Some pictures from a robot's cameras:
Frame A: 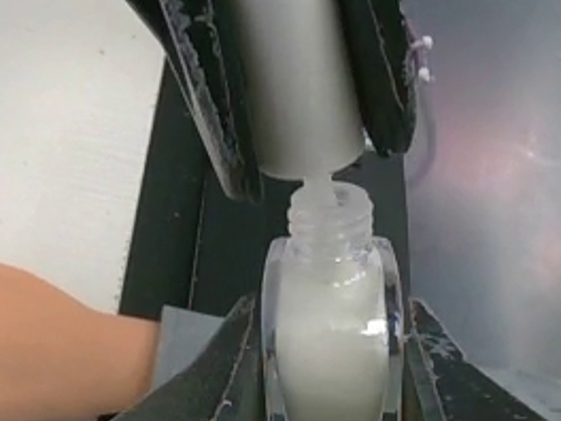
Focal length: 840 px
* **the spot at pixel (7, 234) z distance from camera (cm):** 47
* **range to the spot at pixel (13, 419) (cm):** 39
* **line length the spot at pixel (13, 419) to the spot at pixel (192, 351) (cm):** 9
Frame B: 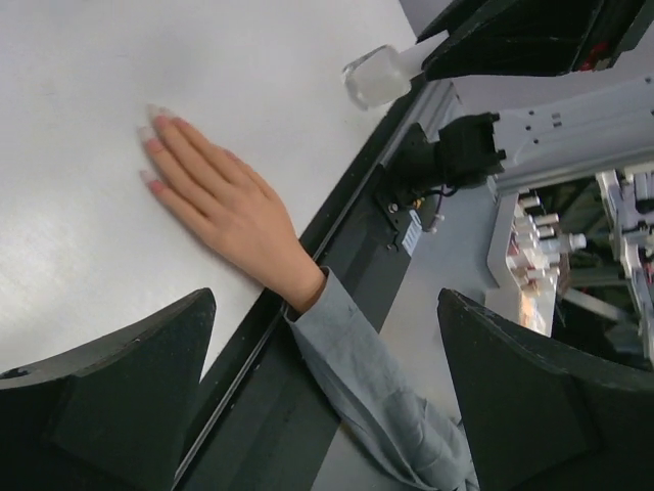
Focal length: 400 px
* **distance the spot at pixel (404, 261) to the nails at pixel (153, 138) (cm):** 37
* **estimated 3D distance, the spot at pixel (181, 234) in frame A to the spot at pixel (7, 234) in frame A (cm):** 9
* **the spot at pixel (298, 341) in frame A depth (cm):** 11
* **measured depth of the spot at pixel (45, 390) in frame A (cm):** 39
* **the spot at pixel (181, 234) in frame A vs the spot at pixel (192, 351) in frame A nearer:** spot at pixel (192, 351) in frame A
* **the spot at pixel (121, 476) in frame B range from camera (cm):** 8
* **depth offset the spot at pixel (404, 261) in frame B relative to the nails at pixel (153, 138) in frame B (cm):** 25
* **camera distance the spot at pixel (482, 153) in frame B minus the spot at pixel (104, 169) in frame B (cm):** 19
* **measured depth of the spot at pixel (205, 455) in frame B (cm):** 32
